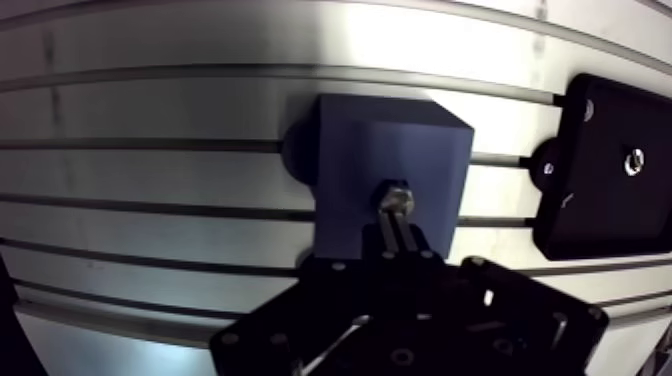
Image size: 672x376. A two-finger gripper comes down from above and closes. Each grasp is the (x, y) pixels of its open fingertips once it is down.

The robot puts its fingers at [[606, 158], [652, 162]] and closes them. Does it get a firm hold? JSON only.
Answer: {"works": true}

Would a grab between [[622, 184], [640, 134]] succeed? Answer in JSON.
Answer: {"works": true}

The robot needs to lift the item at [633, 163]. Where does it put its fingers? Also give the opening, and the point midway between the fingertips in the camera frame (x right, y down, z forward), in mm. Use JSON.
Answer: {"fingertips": [[620, 182], [640, 135]], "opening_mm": 46, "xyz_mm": [264, -28, 248]}

